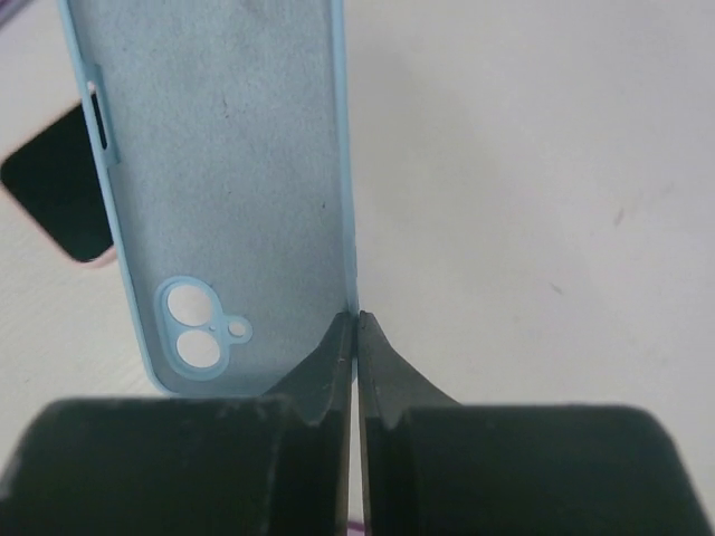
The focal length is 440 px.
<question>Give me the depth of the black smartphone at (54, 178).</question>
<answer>22.9 cm</answer>
